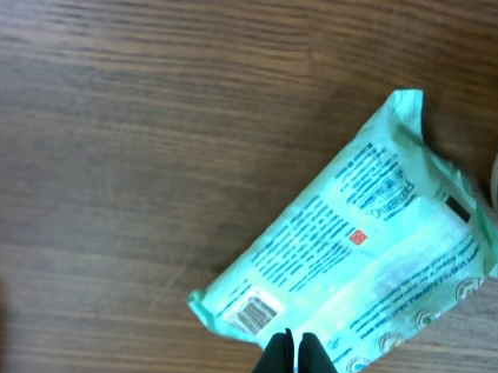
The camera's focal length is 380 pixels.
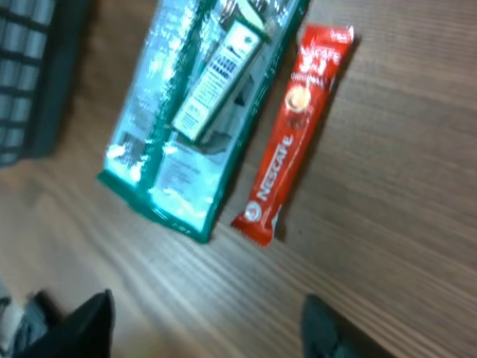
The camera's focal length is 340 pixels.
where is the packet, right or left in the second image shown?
right
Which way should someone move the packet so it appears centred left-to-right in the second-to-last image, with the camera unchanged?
left
